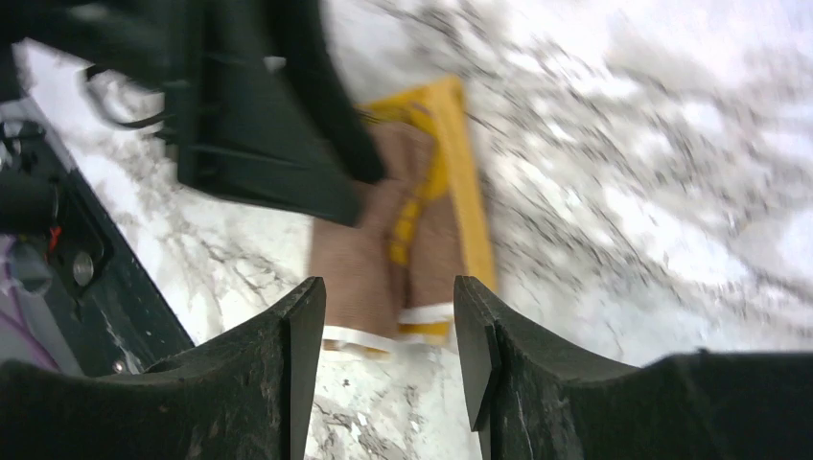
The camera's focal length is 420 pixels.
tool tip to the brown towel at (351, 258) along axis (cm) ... 4.9
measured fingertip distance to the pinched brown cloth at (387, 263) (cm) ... 8.2
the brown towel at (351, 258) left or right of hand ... left
